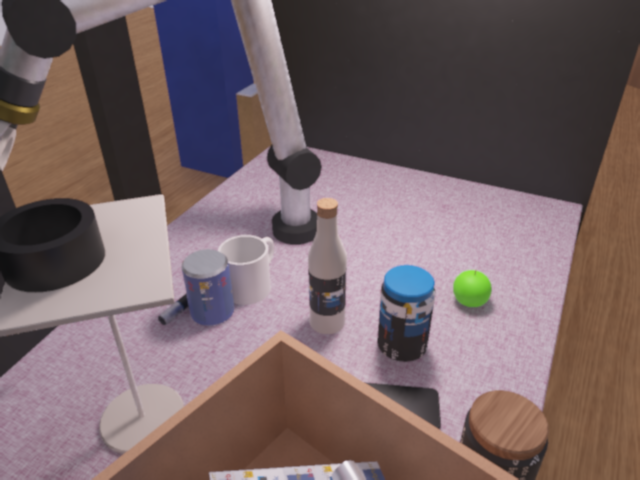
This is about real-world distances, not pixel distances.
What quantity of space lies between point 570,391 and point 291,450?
124.6 cm

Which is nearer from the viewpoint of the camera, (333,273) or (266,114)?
(333,273)

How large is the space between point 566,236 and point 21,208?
97.5cm

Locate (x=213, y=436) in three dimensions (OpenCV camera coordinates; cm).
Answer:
(-11.9, 21.9, 60.9)

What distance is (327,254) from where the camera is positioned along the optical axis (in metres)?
0.80

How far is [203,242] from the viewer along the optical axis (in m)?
1.10

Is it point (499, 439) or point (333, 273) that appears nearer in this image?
point (499, 439)

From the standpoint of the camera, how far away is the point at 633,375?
1700 mm

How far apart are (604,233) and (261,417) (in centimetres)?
211.8

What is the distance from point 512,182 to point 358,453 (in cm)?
82.1

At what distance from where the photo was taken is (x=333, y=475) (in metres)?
0.53

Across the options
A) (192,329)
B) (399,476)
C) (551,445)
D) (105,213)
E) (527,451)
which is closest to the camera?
(527,451)

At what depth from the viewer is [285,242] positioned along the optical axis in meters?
1.09

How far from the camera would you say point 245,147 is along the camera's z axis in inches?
71.46

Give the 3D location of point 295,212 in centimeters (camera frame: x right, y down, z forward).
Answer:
(-4.8, -5.4, 106.8)

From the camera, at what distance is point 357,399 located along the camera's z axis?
59.2cm

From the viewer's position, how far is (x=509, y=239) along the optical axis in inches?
43.34
